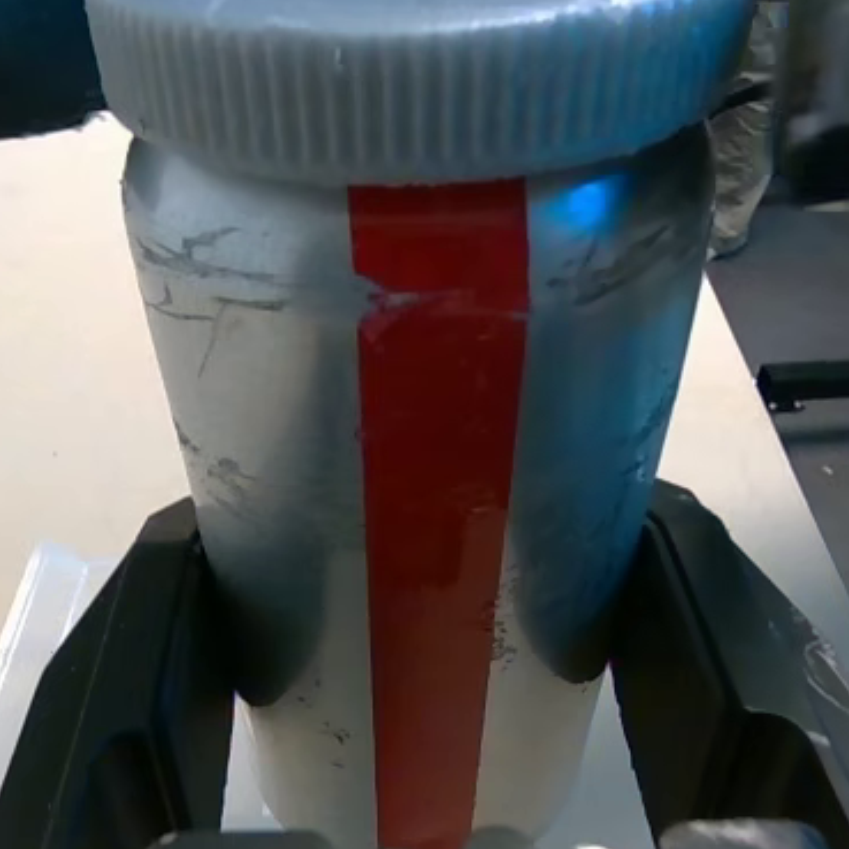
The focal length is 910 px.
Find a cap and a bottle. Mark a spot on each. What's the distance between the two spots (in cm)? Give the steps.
Cap: at (426, 56), depth ≈ 6.1 cm
Bottle: at (417, 422), depth ≈ 8.1 cm
Gap across the image ≈ 2.4 cm
Depth gap = 8.1 - 6.1 = 2.0 cm
Straight-line distance = √(gap across the image² + depth gap²) = √(2.4² + 2.0²) = 3.1 cm
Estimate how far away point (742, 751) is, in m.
0.09
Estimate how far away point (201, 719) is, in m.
0.11
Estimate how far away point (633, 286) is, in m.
0.08
